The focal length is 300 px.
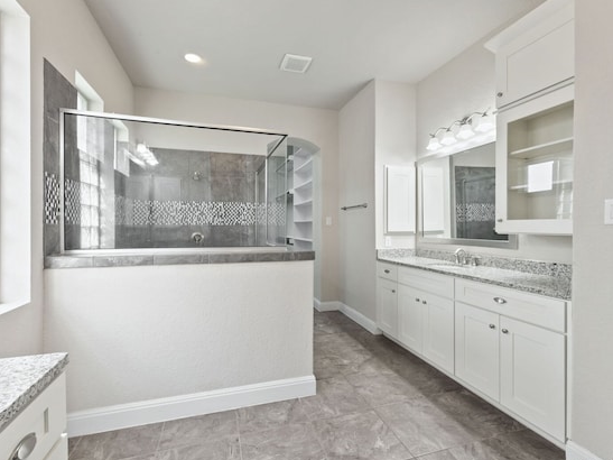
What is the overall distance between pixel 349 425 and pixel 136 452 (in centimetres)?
117

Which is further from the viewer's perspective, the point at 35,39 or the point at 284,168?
the point at 284,168

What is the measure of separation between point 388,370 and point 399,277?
827 mm

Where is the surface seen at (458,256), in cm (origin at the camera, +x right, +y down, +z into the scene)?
(135, 23, 265)

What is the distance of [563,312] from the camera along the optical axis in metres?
1.49

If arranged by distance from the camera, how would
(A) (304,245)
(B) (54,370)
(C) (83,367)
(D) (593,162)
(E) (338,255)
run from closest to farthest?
1. (B) (54,370)
2. (D) (593,162)
3. (C) (83,367)
4. (E) (338,255)
5. (A) (304,245)

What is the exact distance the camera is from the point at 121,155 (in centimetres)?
213

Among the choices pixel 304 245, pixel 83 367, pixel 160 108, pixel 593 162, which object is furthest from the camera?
pixel 304 245

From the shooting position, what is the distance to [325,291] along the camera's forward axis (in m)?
4.23

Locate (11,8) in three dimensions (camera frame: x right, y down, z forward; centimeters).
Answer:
(-147, -110, 146)

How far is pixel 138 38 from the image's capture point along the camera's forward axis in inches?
102

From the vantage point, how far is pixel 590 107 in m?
1.43

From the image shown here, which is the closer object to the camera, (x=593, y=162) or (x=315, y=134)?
(x=593, y=162)

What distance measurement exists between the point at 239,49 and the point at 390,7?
4.49 feet

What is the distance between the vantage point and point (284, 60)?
9.59 feet

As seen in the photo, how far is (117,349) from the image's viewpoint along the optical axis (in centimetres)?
171

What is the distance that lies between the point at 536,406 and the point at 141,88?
455cm

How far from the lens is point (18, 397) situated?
650mm

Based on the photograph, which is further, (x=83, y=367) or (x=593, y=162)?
(x=83, y=367)

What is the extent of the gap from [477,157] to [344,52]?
1553 mm

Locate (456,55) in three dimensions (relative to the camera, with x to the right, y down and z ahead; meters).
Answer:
(1.43, -1.66, 2.85)

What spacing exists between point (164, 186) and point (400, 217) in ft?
7.78

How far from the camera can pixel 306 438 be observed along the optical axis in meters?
1.67
